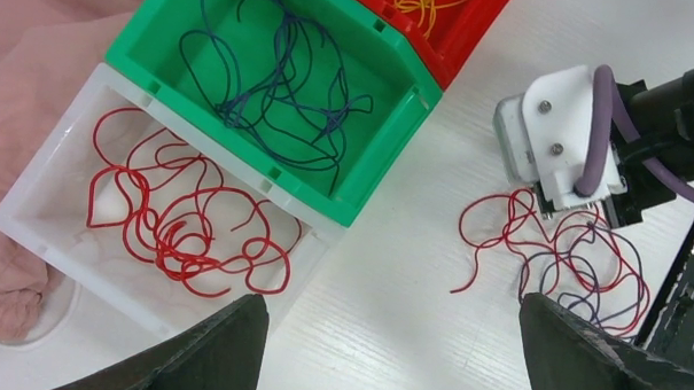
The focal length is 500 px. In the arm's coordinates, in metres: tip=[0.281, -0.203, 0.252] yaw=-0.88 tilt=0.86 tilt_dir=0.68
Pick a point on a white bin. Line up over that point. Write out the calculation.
White bin: at (41, 213)
Going straight down, the gripper lands at: (388, 254)
Gap right in the image ≈ -0.225 m
Gap up in the image ≈ 0.031 m
Image right, in the arm's axes = (cos(yaw), sin(yaw)) = (cos(-0.88), sin(-0.88)) = (0.637, -0.771)
Image up, in the arm's axes = (-sin(yaw), cos(yaw)) = (0.771, 0.637)
Move = gap right × image right + gap up × image up = -0.225 × (0.637, -0.771) + 0.031 × (0.771, 0.637) = (-0.119, 0.193) m
Goal = tip + move = (0.281, -0.203) + (-0.119, 0.193) = (0.162, -0.010) m
Distance to move = √((-0.119)² + 0.193²) = 0.227 m
Lined up to begin with (within 0.02 m)? 0.227 ≥ 0.02, so no
